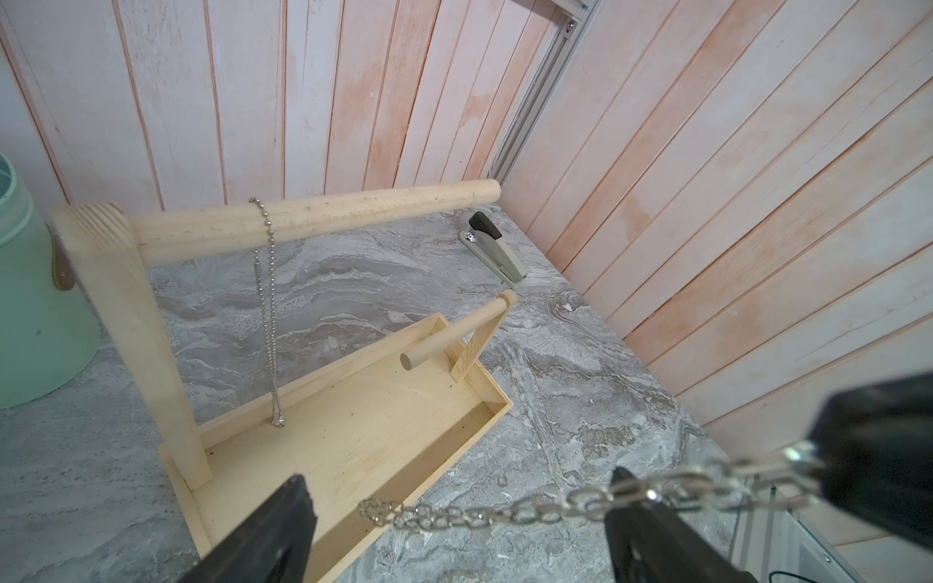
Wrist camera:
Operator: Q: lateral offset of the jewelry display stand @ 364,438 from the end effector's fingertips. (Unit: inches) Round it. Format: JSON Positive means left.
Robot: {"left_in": 4}
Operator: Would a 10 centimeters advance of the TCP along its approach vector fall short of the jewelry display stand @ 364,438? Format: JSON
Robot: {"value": true}
